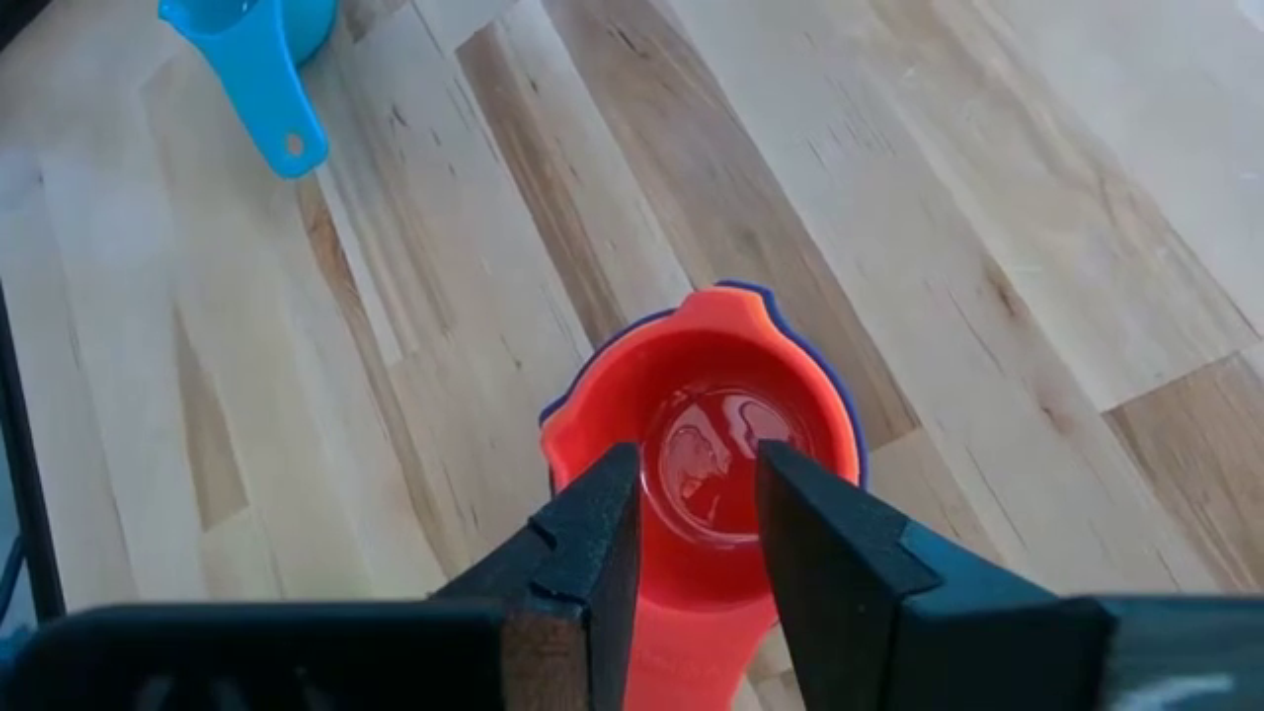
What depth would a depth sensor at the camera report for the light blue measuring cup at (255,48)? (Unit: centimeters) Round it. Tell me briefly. Roughly 27 cm.
